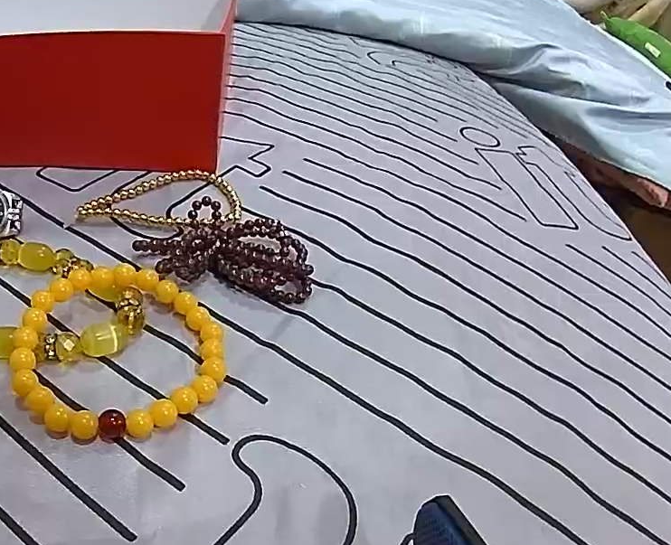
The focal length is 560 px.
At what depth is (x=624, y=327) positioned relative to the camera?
0.226 metres

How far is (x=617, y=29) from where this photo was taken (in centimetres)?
101.2

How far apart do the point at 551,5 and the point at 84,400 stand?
1181mm

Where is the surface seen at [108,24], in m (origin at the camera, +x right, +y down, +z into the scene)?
(-0.146, -0.180, 0.345)

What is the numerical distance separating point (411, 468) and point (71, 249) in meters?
0.141

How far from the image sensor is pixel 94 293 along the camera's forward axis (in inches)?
6.68

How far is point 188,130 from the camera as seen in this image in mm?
226

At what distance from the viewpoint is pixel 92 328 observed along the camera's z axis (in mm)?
155

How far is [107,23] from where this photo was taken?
1.131ft

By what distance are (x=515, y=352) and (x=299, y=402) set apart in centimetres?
8.5

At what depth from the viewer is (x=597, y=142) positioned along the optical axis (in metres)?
0.528

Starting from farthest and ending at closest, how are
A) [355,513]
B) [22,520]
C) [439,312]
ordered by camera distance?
[439,312], [355,513], [22,520]

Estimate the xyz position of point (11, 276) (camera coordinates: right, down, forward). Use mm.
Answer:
(-113, -1, 175)

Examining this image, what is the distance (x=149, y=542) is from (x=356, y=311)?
106mm

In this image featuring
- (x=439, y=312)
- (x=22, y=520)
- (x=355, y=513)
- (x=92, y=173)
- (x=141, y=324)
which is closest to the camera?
(x=22, y=520)

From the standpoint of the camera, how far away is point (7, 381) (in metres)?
0.141

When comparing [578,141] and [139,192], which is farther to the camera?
[578,141]

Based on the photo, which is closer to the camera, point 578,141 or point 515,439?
point 515,439

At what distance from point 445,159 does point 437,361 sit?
0.152m

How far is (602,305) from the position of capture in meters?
0.235

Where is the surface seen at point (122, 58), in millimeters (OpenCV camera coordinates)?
(-79, -88, 200)

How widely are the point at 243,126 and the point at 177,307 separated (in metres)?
0.145
